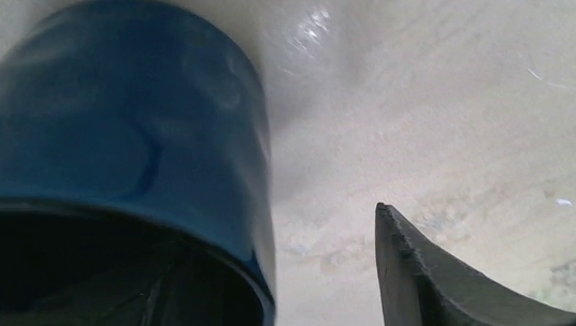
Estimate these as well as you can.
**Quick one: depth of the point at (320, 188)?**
about 20.7 cm

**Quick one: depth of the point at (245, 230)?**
about 10.4 cm

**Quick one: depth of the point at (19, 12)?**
about 14.7 cm

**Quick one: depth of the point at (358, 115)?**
about 17.7 cm

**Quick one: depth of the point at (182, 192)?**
about 9.5 cm

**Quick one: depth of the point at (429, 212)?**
about 22.2 cm

